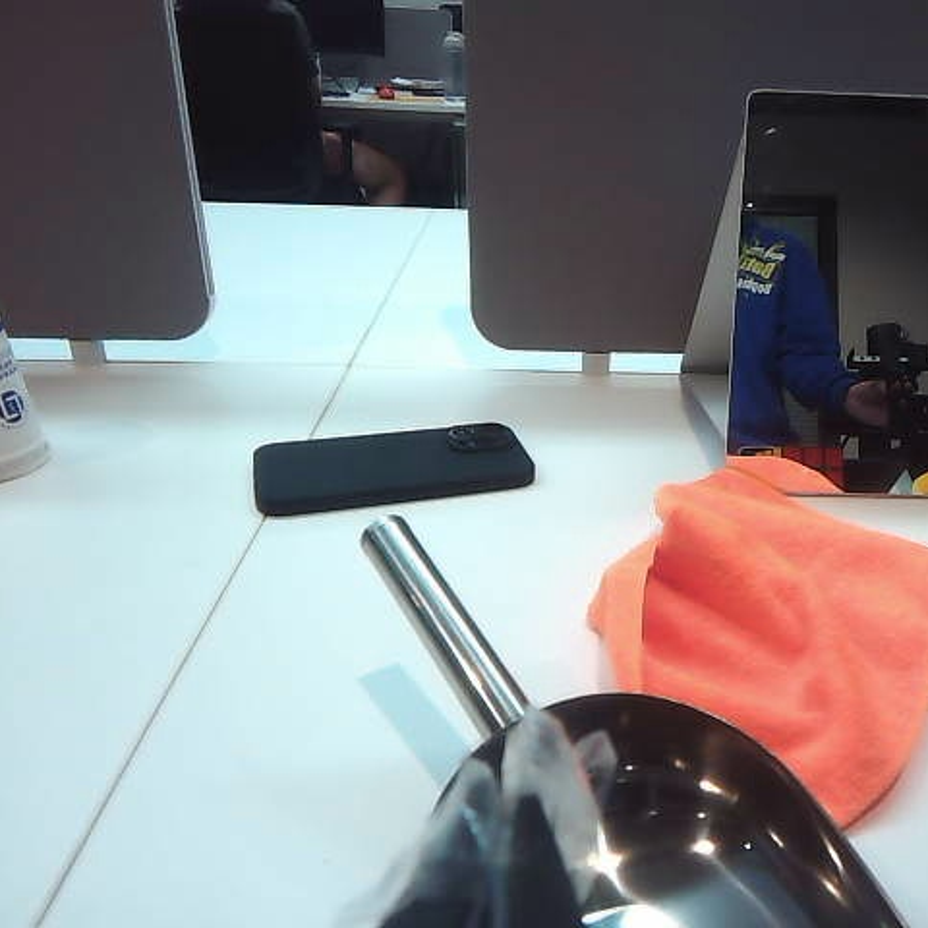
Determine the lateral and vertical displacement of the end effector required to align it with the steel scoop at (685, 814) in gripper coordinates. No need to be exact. Right by 4 cm and down by 14 cm.
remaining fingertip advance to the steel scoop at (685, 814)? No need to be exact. 11 cm.
